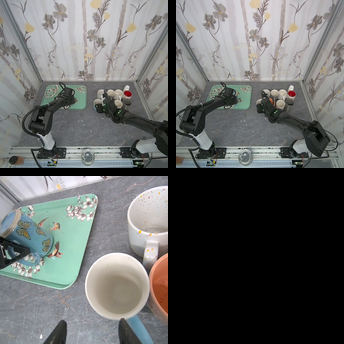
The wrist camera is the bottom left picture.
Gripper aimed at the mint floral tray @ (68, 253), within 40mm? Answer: no
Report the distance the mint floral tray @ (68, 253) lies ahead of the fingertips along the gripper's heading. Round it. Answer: 24cm in the pointing direction.
